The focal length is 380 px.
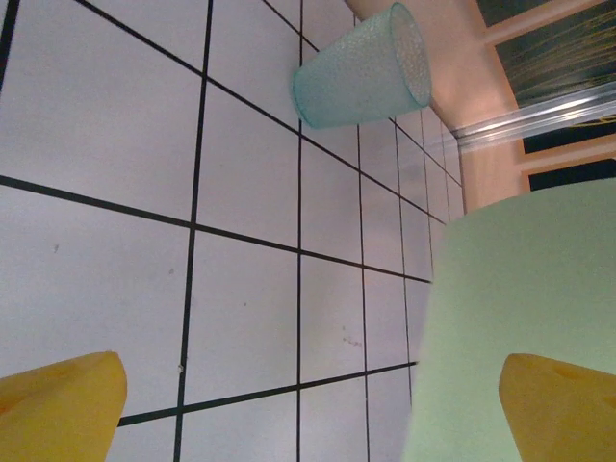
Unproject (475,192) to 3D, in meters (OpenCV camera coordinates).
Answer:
(0.348, -0.085, 0.778)

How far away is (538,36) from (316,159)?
445mm

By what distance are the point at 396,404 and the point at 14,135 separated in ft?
1.262

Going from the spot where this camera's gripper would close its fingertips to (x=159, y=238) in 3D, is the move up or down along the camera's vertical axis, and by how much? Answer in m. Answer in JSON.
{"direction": "up", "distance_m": 0.032}

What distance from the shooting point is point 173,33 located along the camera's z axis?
230 millimetres

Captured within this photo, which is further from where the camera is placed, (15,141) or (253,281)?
(253,281)

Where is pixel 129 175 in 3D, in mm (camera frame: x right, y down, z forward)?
(-91, -30, 194)

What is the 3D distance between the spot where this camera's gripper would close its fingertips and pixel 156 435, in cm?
13.6

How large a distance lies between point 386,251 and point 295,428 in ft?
0.715

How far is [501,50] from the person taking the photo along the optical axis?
0.568 metres

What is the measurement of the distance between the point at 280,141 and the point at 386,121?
0.733ft

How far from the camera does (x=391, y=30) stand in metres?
0.248

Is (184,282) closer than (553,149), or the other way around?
(184,282)

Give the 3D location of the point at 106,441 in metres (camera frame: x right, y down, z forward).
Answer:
(-0.046, 0.048, 0.087)

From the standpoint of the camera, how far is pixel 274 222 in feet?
0.917

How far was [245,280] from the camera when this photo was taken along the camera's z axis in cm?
24.9

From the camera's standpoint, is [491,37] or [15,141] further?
[491,37]

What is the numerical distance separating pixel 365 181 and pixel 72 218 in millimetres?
293

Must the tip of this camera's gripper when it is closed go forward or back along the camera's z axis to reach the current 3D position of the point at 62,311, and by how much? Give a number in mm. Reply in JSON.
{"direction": "forward", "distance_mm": 68}

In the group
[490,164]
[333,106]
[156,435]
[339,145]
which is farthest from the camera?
[490,164]

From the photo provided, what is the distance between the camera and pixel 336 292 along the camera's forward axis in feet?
1.087

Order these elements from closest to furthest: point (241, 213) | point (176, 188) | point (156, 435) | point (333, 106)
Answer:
point (156, 435) → point (176, 188) → point (241, 213) → point (333, 106)

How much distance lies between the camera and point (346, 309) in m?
0.340

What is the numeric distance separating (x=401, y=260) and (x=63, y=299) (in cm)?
36.4

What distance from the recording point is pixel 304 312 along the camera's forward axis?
11.53 inches

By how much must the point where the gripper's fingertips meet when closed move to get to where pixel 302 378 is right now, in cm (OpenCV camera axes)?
(-0.4, 7.3, 18.6)

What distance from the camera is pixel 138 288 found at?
0.190 m
